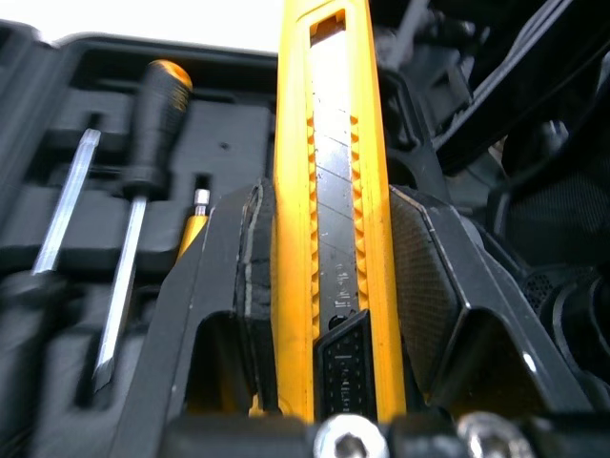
Give me the range from the camera to the spot at pixel (353,116).
[A] 60 mm
[B] 37 mm
[C] 98 mm
[C]
please estimate depth for the knife at pixel (329,114)
[A] 171 mm
[B] 100 mm
[B]
Which is nearer to the camera, would you say: the spot at pixel (106,259) or the spot at pixel (73,75)?
[A] the spot at pixel (106,259)
[B] the spot at pixel (73,75)
[A]
Next, the distance between the spot at pixel (106,259) and the knife at pixel (329,114).
[A] 64 mm
[B] 106 mm
[C] 175 mm
[D] 39 mm
[B]
How far is the spot at pixel (208,252) from me, looking through this camera?
[A] 64 mm
[B] 122 mm
[C] 33 mm
[A]
From where this photo was taken, how far away is the spot at pixel (21,416)?
[A] 13 mm
[B] 110 mm
[C] 54 mm
[D] 26 mm
[B]
Please compare the spot at pixel (101,285) and the spot at pixel (360,242) and say which is nearer to the camera.
[A] the spot at pixel (101,285)
[B] the spot at pixel (360,242)
[B]
distance from the spot at pixel (101,285) to the spot at pixel (353,116)?
[A] 114 mm
[B] 230 mm
[A]
